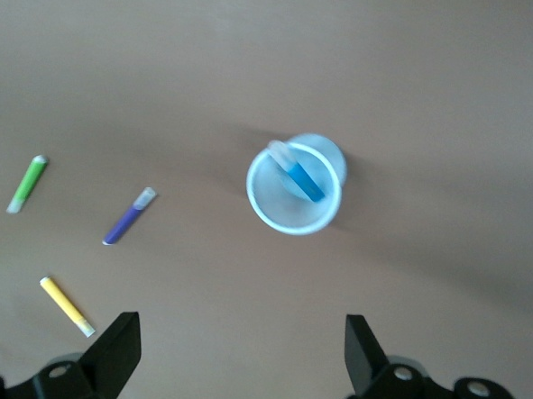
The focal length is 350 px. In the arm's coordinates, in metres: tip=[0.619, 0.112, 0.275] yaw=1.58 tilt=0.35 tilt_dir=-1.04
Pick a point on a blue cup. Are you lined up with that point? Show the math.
Blue cup: at (294, 195)
Going straight down, the gripper lands at: (327, 183)
Error right in the picture: about -0.039 m
Error up in the picture: about -0.019 m
Picture right, in the arm's axes = (cos(yaw), sin(yaw)) = (cos(1.58), sin(1.58)) = (-0.009, 1.000)
Picture up, in the arm's axes = (-sin(yaw), cos(yaw)) = (-1.000, -0.009)
Move = error right * picture right + error up * picture up = -0.039 * (-0.009, 1.000) + (-0.019) * (-1.000, -0.009) = (0.019, -0.039) m
Goal = tip + move = (0.619, 0.112) + (0.019, -0.039) = (0.638, 0.073) m
Distance to move = sqrt(0.019^2 + (-0.039)^2) = 0.043 m
Lined up (within 0.02 m)? 0.043 >= 0.02, so no
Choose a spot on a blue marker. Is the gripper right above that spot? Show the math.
Blue marker: at (300, 177)
Going straight down, the gripper lands at: (327, 183)
Error right in the picture: about -0.019 m
Error up in the picture: about 0.021 m
Picture right, in the arm's axes = (cos(yaw), sin(yaw)) = (cos(1.58), sin(1.58)) = (-0.009, 1.000)
Picture up, in the arm's axes = (-sin(yaw), cos(yaw)) = (-1.000, -0.009)
Move = error right * picture right + error up * picture up = -0.019 * (-0.009, 1.000) + 0.021 * (-1.000, -0.009) = (-0.021, -0.019) m
Goal = tip + move = (0.619, 0.112) + (-0.021, -0.019) = (0.598, 0.093) m
Distance to move = sqrt((-0.021)^2 + (-0.019)^2) = 0.028 m
Lined up (within 0.02 m)? 0.028 >= 0.02, so no
